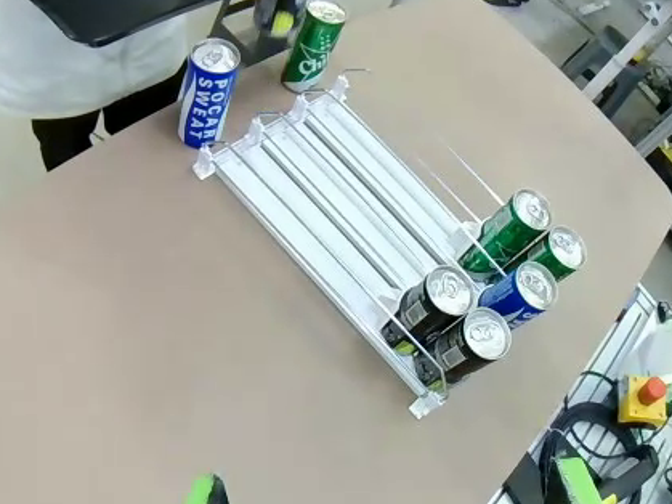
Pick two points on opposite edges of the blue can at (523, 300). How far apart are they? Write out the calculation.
Actual span ~ 5.2 cm
Edge pixels: (505, 274), (535, 316)
Span in pixels = sqrt((535 - 505)**2 + (316 - 274)**2) = 52 px
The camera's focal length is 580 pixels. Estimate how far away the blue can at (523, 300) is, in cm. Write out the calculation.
Distance = focal length * actual span / span in pixels = 580 * 5.2 / 52 = 58.0 cm
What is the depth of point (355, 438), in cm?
59.6
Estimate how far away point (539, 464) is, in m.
0.828
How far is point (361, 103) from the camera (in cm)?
75.6
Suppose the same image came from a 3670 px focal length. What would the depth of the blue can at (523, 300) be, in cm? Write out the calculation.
Distance = focal length * actual span / span in pixels = 3670 * 5.2 / 52 = 367.0 cm
